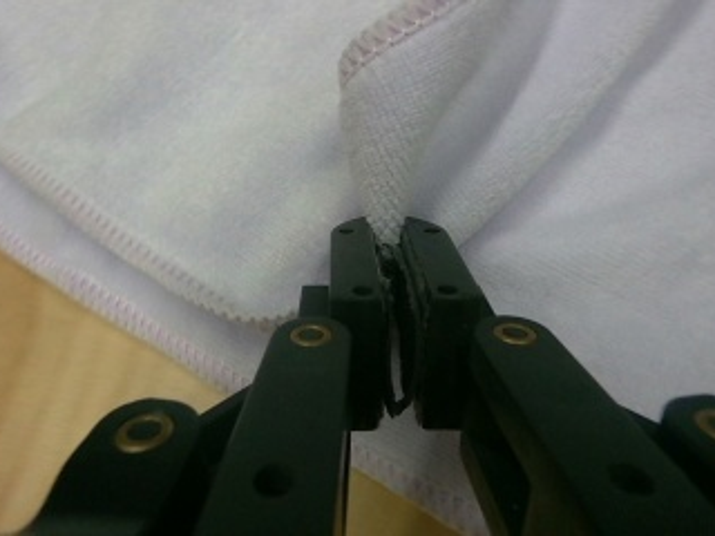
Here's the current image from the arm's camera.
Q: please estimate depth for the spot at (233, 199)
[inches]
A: 5
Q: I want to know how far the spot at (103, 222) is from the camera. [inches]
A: 5
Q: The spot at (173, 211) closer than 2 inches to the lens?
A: no
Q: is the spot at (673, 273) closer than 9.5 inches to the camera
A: yes
